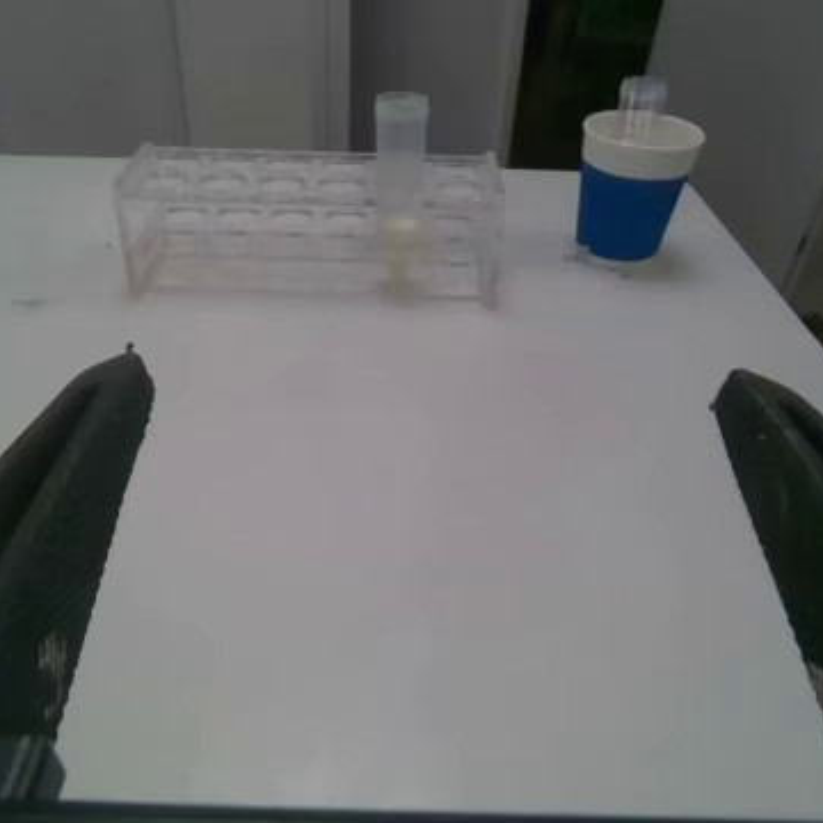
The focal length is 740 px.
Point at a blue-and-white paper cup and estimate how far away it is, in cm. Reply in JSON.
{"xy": [634, 174], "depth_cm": 47.7}
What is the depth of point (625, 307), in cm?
48.2
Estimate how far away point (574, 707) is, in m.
0.270
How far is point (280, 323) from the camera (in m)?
0.461
